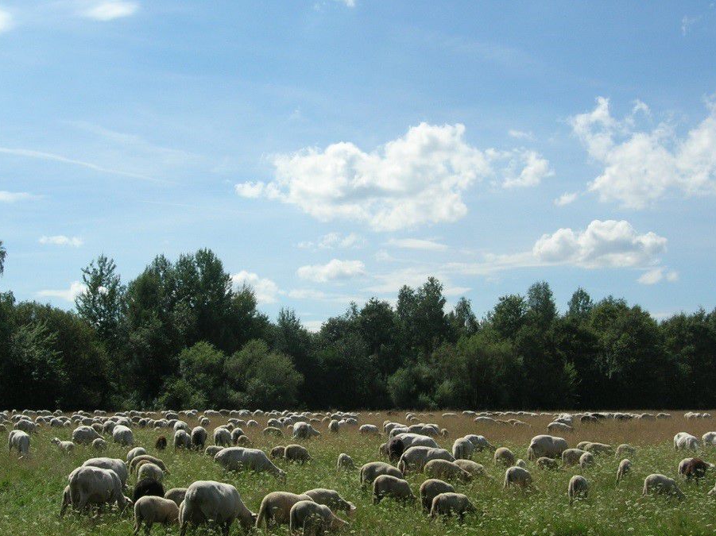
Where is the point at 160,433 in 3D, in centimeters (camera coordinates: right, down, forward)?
(-880, 744, 3207)

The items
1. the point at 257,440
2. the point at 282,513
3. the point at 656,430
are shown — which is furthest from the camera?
the point at 656,430

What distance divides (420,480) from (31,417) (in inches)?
1222

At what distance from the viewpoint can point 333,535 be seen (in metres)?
12.4

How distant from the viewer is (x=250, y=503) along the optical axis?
15.0 m

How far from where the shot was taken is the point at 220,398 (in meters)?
66.1

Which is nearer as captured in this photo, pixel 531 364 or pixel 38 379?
pixel 38 379

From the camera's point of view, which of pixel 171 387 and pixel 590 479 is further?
pixel 171 387

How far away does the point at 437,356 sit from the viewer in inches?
3139

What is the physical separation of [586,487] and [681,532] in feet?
12.4

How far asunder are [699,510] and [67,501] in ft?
40.7

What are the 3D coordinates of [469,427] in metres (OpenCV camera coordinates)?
(5.76, 8.31, 37.52)

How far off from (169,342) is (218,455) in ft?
200

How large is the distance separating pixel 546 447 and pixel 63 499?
15.9 metres

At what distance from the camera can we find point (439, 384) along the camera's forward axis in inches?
3066

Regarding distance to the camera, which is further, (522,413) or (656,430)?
(522,413)

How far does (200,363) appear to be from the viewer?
70280 mm

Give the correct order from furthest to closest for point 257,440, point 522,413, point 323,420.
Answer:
1. point 522,413
2. point 323,420
3. point 257,440

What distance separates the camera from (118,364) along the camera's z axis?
77542mm

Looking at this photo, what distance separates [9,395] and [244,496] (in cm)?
5651

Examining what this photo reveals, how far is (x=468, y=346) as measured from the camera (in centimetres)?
7578

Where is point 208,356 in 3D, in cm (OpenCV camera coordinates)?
(-1463, 870, 7076)

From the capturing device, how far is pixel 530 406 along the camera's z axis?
7614 cm
